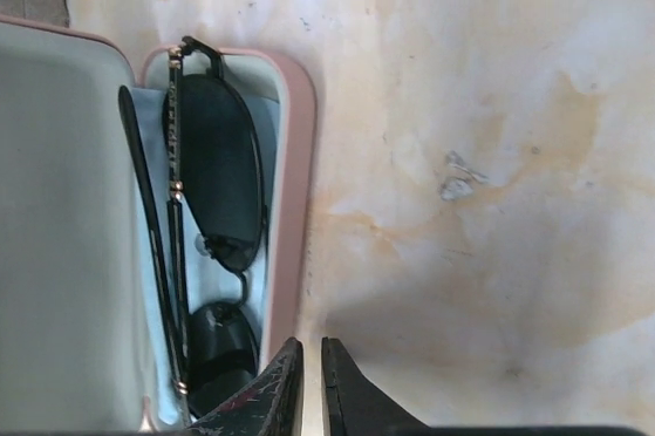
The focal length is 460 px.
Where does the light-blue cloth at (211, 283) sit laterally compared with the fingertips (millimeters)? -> left 37
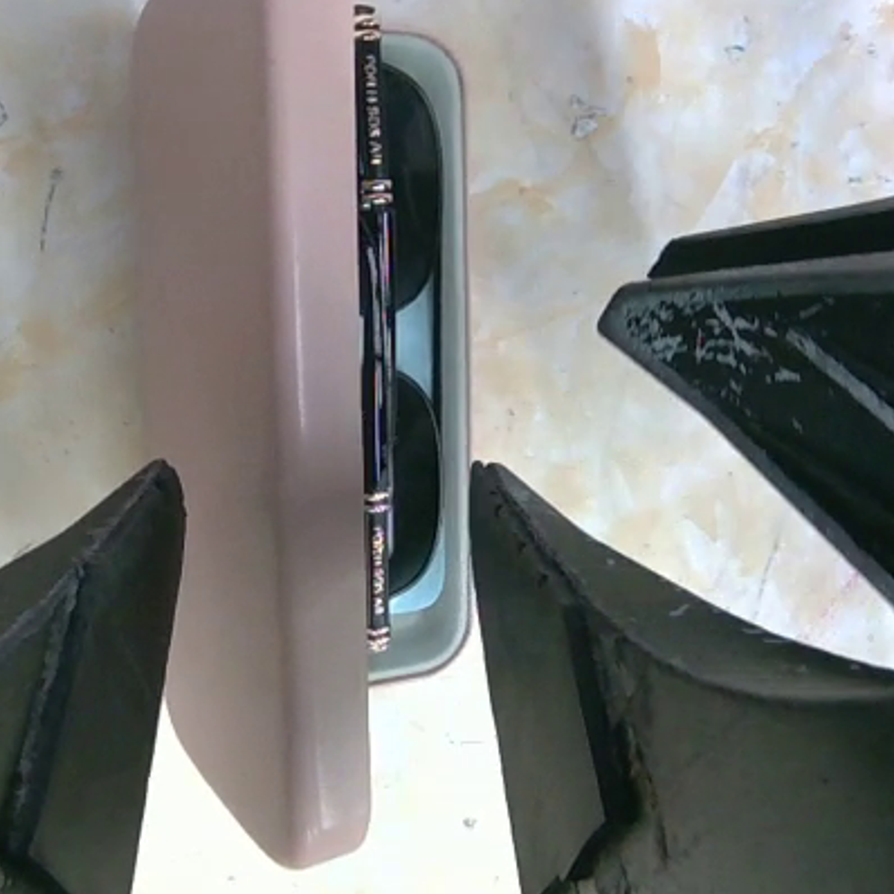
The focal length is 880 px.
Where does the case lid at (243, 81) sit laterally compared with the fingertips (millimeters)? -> left 14
